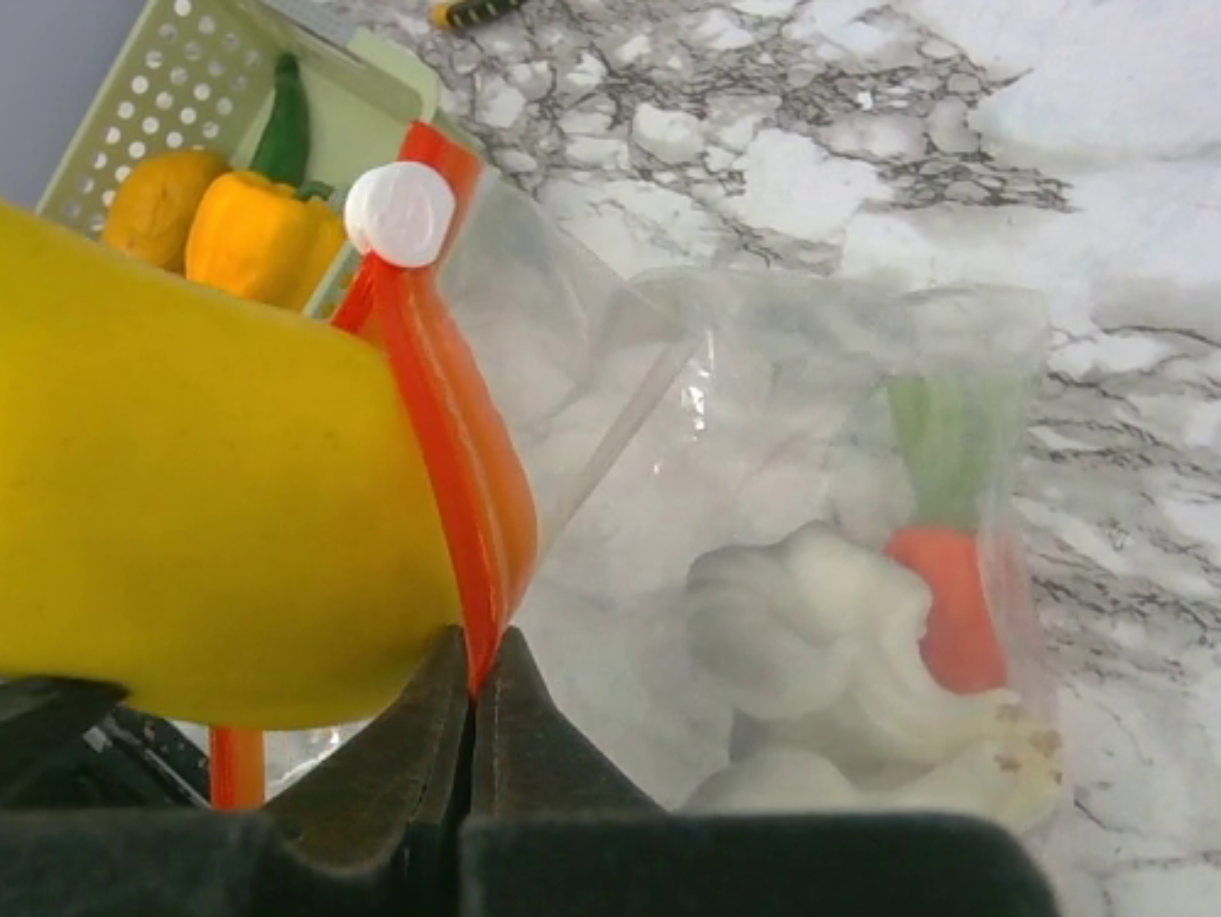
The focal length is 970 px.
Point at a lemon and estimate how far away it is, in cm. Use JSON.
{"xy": [79, 442], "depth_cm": 10.1}
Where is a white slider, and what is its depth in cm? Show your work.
Pixel: (398, 214)
Opposite edges: (349, 193), (446, 228)
Span in pixels = sqrt((446 - 349)**2 + (228 - 193)**2) = 103 px
True span ~ 1.5 cm
Depth = focal length * true span / span in pixels = 970 * 1.5 / 103 = 14.1 cm
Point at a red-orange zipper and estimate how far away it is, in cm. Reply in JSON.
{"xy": [471, 452], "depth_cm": 13.3}
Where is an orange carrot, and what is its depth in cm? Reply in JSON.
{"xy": [952, 601], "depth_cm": 31.9}
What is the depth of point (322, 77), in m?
0.520
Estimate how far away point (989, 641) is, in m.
0.317
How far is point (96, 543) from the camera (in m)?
0.106
